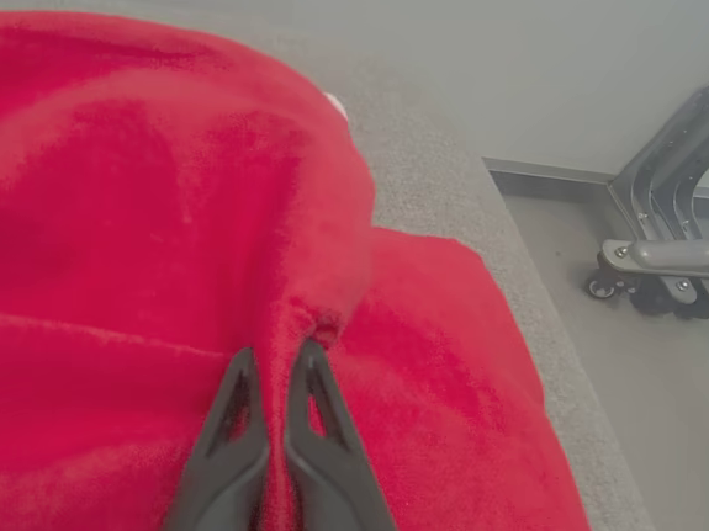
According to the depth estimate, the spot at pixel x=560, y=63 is 65.3 cm from the camera.
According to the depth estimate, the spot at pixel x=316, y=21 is 56.5 cm from the camera.
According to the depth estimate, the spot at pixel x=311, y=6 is 55.5 cm from the camera.
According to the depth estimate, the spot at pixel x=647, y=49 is 66.1 cm from the camera.
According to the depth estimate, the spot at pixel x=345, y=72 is 31.6 cm from the camera.
